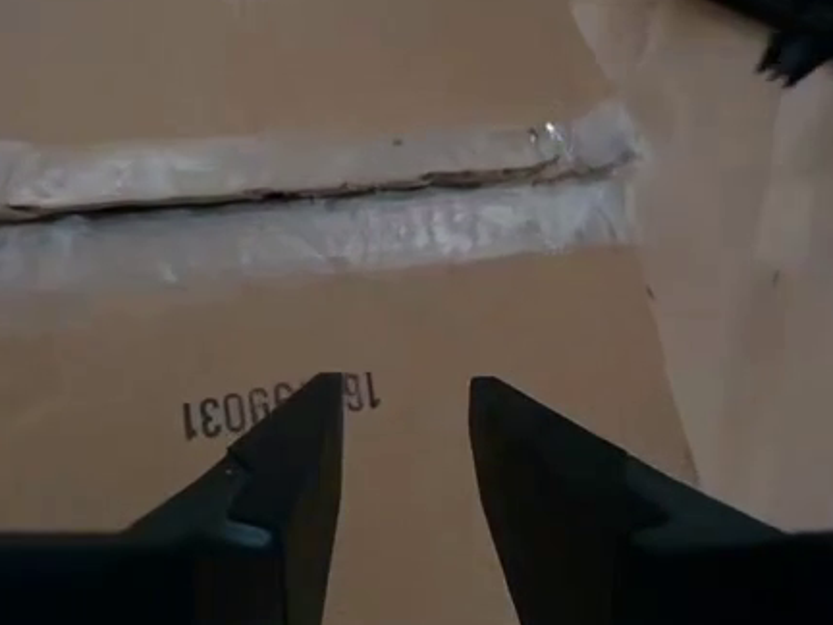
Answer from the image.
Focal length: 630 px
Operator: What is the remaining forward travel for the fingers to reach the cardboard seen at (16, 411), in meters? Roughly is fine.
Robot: About 0.08 meters
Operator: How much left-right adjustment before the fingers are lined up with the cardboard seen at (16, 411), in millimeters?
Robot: 118 millimeters to the left
